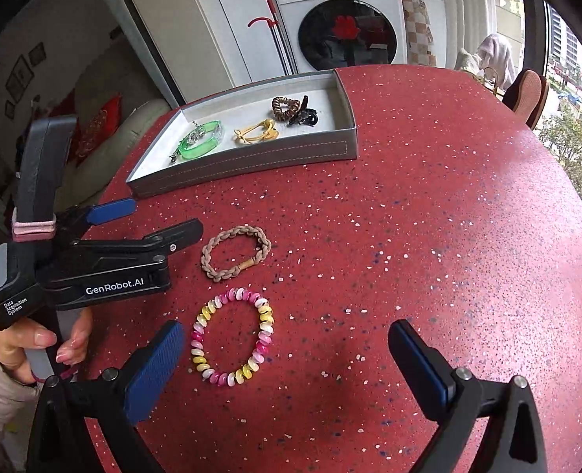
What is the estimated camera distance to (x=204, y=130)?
33.7 centimetres

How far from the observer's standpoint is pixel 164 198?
277mm

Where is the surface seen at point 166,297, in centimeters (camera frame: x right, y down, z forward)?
(-11.1, 5.3, 19.1)

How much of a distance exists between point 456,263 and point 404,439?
12.7 cm

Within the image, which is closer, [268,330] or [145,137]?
[268,330]

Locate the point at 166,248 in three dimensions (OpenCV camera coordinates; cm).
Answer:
(-8.0, 0.7, 14.2)

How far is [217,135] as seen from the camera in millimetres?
301

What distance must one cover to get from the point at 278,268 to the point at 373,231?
0.08m

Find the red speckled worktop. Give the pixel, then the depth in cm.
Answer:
[429, 229], 16.9 cm

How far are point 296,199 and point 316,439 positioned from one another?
0.19 meters

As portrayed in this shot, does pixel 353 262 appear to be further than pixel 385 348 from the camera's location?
Yes

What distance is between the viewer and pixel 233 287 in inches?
7.11

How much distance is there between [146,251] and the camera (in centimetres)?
12.8

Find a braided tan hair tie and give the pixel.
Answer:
(235, 253)

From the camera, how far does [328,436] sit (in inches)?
4.19

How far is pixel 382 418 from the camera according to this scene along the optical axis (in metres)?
0.10

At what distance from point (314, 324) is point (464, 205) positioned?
0.16 meters

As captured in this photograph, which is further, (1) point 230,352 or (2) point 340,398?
(1) point 230,352

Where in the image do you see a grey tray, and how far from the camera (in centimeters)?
(252,162), 24.1 centimeters

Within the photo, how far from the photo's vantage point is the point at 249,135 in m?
0.30
